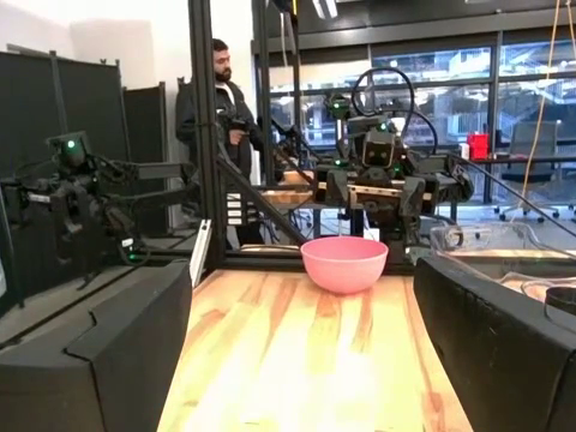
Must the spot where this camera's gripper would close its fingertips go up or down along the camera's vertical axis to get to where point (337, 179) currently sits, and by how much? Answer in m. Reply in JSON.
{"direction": "up", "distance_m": 0.073}

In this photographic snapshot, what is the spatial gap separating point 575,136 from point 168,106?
416.3 cm

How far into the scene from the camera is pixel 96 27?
339.9 cm

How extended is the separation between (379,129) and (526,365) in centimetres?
59.2

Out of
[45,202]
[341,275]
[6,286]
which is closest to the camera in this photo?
[341,275]

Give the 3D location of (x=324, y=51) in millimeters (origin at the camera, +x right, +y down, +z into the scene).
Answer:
(410, -1860, 4395)

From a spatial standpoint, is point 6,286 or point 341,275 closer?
point 341,275

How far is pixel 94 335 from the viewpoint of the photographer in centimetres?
6.4

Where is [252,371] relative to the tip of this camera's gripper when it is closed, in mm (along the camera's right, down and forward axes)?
(-49, 163, 345)

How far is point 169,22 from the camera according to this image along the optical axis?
11.068 feet

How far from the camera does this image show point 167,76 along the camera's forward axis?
343.6cm

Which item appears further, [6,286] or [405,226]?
[6,286]

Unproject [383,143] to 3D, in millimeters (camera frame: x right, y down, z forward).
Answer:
(147, -112, 608)

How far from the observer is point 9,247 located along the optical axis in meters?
2.552

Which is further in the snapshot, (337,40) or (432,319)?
(337,40)

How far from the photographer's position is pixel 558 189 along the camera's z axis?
4.292 m

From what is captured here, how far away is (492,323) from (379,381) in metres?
0.385

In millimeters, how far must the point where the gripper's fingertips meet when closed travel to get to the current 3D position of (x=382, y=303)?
554

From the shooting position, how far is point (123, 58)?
11.233 feet

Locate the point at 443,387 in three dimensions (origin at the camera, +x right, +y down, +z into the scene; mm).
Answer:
(164, 181, 417)

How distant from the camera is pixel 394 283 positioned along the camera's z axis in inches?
27.97

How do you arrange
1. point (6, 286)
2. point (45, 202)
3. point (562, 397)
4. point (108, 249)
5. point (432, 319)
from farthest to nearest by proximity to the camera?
point (6, 286)
point (108, 249)
point (45, 202)
point (432, 319)
point (562, 397)

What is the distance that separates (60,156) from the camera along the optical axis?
30.13 inches

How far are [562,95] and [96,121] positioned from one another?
4559 mm

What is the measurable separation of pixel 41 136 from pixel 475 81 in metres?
4.131

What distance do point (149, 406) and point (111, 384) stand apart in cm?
2.0

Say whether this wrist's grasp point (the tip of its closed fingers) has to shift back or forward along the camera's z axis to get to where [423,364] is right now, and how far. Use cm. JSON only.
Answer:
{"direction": "forward", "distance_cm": 35.0}
